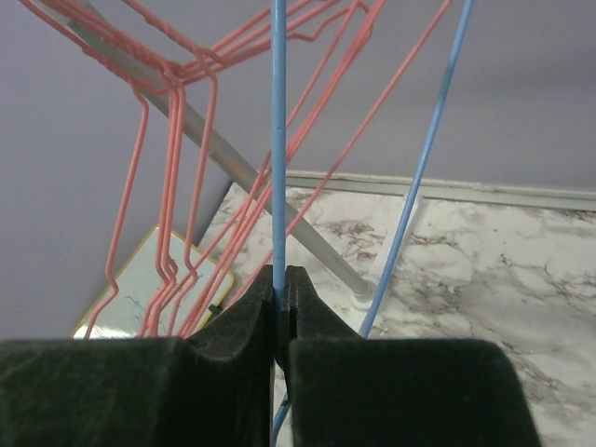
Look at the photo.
Input: What is the true 3D distance from pixel (537, 292) to pixel (44, 77) in m? Reply in plain English.
Output: The distance is about 0.849 m.
Input: What is the true 3D distance from pixel (404, 168) to pixel (453, 233) in m? Reply in plain English.
Output: The distance is about 0.150 m.
Input: What is the true 3D distance from pixel (291, 238) to pixel (360, 121) in m? Reply in plain English.
Output: The distance is about 0.271 m.
Input: Guess how far pixel (291, 238) is from the lens. In m, please. Reply in plain English.
Output: About 0.734 m.
